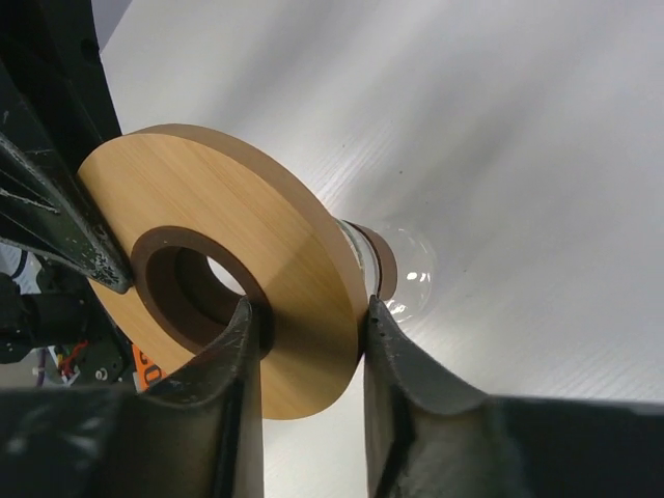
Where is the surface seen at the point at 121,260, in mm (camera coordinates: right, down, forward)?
(-76, 3, 146)

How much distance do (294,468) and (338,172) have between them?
267 mm

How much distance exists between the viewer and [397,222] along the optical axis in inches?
13.06

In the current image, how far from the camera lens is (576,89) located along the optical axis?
279 mm

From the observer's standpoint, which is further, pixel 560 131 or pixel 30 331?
pixel 30 331

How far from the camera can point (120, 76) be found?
50.0cm

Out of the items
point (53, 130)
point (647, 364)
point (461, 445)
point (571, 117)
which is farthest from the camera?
point (571, 117)

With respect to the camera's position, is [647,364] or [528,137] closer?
[647,364]

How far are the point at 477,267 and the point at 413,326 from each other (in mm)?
68

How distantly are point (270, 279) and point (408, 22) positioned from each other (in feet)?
0.997

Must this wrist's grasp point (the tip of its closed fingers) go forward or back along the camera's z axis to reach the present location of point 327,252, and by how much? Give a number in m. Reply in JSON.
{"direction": "back", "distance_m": 0.039}

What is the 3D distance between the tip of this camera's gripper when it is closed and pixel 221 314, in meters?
0.046

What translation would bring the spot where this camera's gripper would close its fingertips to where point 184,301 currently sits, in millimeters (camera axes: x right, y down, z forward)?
(-56, 0, 14)

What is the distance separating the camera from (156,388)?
7.0 cm

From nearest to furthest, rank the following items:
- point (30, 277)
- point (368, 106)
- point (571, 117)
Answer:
1. point (571, 117)
2. point (368, 106)
3. point (30, 277)

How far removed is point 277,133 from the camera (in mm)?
390

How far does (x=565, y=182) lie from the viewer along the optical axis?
279 millimetres

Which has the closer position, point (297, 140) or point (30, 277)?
point (297, 140)

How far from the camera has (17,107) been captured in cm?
12.1

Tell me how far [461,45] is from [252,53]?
8.16 inches

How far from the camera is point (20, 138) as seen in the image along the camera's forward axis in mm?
123

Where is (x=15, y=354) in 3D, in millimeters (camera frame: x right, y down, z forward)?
(-332, 107, 420)

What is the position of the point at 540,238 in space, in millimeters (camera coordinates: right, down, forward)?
(147, -10, 285)

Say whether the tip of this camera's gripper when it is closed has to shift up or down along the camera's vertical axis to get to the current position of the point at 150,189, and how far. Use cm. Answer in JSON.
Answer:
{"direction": "up", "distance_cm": 4.0}

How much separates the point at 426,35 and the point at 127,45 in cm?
38.1

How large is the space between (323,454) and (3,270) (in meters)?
0.560

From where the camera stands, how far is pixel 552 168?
0.284m
